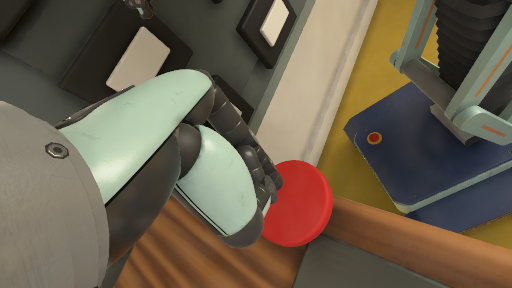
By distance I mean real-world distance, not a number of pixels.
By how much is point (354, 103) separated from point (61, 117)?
1152 mm

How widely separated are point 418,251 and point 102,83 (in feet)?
1.45

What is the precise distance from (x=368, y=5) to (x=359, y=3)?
56 mm

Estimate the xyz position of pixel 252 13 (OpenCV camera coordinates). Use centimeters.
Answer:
(-0.8, -29.7, 57.2)

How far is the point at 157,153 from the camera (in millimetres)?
72

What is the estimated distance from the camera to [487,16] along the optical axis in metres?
0.41

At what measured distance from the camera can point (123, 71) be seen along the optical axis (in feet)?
1.25

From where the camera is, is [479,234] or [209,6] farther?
[479,234]

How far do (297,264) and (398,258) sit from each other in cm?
9.9

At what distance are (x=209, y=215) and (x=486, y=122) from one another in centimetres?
66.9

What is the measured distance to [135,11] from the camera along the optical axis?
39.1 centimetres

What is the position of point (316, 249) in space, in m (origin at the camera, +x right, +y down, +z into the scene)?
(0.062, 0.108, 0.257)

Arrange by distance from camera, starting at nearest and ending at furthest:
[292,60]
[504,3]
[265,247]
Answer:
1. [265,247]
2. [504,3]
3. [292,60]

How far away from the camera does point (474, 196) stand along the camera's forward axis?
0.72 metres

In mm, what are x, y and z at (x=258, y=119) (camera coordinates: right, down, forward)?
(7, -69, 707)

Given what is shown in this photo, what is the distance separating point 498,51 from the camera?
0.41 meters

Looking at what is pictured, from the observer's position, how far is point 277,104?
3.081 ft

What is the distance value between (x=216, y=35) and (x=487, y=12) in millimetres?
475

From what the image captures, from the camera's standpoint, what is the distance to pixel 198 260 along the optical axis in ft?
1.15

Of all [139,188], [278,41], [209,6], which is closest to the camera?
[139,188]

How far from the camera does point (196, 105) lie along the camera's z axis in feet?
0.34

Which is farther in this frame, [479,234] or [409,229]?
[479,234]
